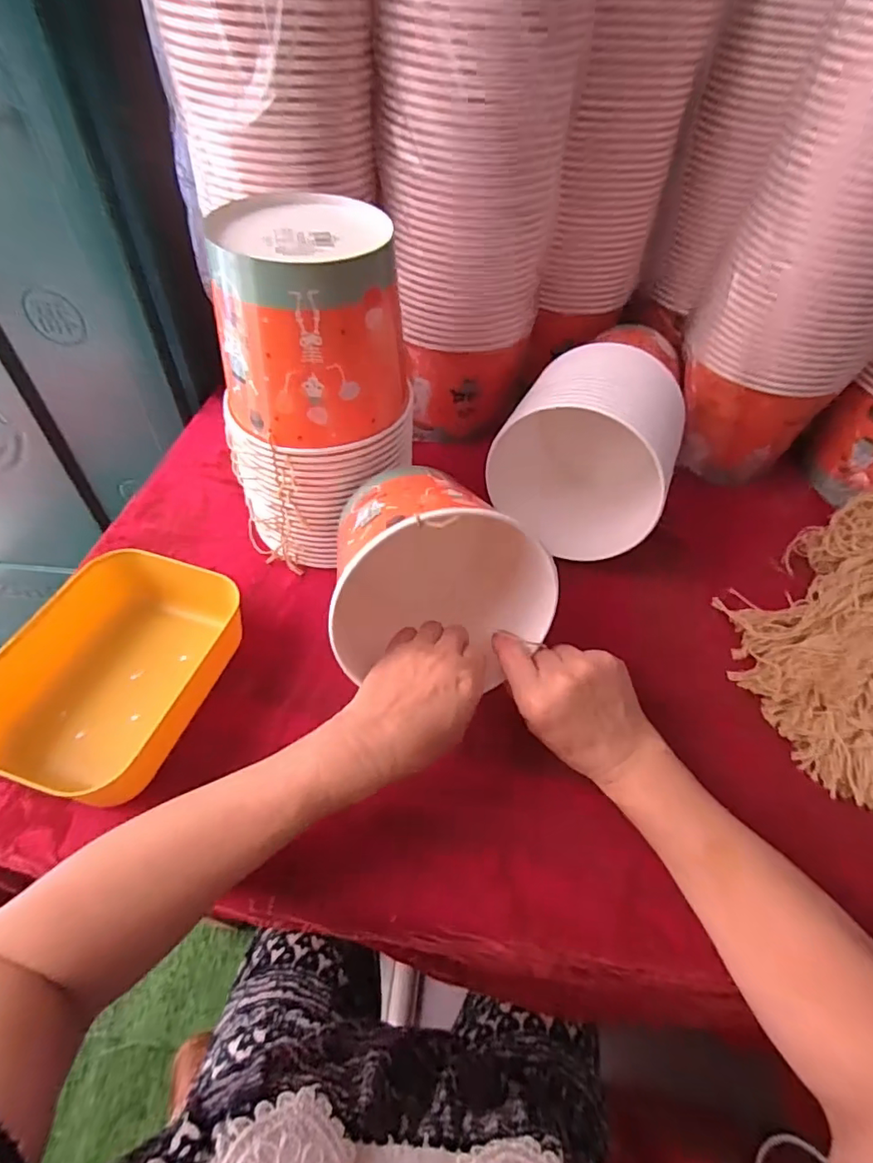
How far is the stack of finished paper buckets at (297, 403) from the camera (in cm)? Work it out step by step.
Endpoints: (292, 193), (333, 568)
True span ≈ 33.5 cm
Span in pixels = √((333 − 292)² + (568 − 193)²) = 377 px
Focal length ≈ 540 px
Distance = focal length × true span ÷ span in pixels = 540 × 33.5 ÷ 377 = 48.0 cm
